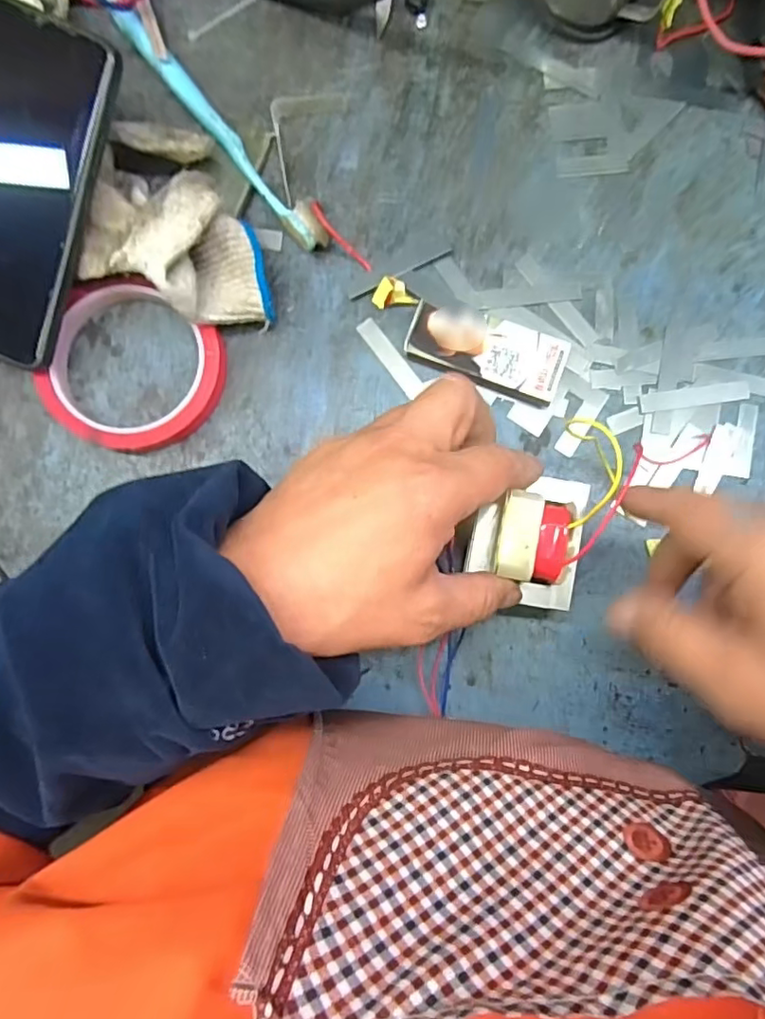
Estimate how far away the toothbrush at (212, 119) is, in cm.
33.8
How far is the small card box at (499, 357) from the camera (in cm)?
34.0
